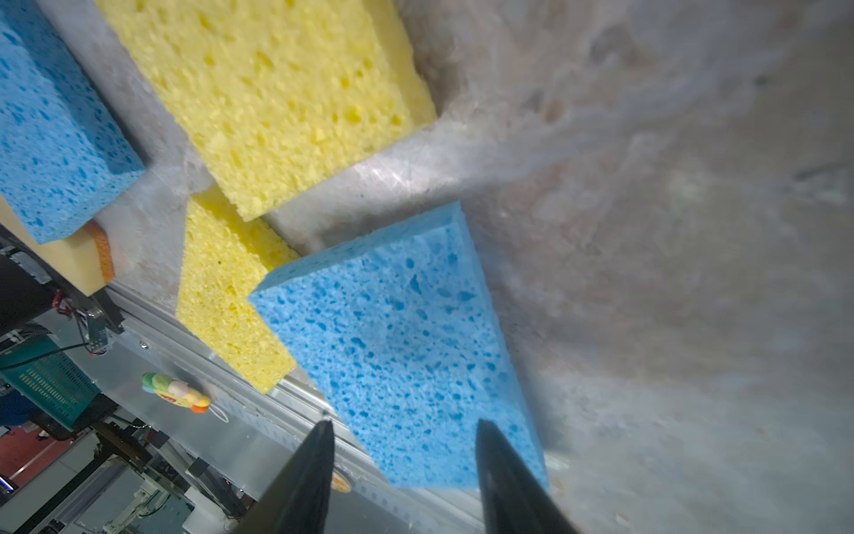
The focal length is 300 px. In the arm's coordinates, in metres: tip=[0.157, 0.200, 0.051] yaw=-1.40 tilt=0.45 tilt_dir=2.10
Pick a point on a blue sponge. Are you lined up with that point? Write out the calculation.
Blue sponge: at (378, 310)
Going straight down, the gripper lands at: (421, 389)
Error right in the picture ≈ -0.015 m
Error up in the picture ≈ 0.031 m
Picture right, in the arm's axes = (cos(yaw), sin(yaw)) = (cos(-1.40), sin(-1.40)) = (0.170, -0.985)
Picture up, in the arm's axes = (-sin(yaw), cos(yaw)) = (0.985, 0.170)
Move = error right × picture right + error up × picture up = -0.015 × (0.170, -0.985) + 0.031 × (0.985, 0.170) = (0.028, 0.020) m
Target = tip + move = (0.157, 0.200) + (0.028, 0.020) = (0.185, 0.220) m
Distance to move = √(0.028² + 0.020²) = 0.034 m
Lined up (within 0.02 m)? 0.034 ≥ 0.02, so no
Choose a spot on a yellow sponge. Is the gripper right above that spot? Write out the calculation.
Yellow sponge: at (289, 84)
Going straight down, the gripper lands at: (421, 389)
Error right in the picture ≈ -0.040 m
Error up in the picture ≈ 0.088 m
Picture right, in the arm's axes = (cos(yaw), sin(yaw)) = (cos(-1.40), sin(-1.40)) = (0.170, -0.985)
Picture up, in the arm's axes = (-sin(yaw), cos(yaw)) = (0.985, 0.170)
Move = error right × picture right + error up × picture up = -0.040 × (0.170, -0.985) + 0.088 × (0.985, 0.170) = (0.080, 0.054) m
Target = tip + move = (0.157, 0.200) + (0.080, 0.054) = (0.237, 0.254) m
Distance to move = √(0.080² + 0.054²) = 0.097 m
Lined up (within 0.02 m)? 0.097 ≥ 0.02, so no
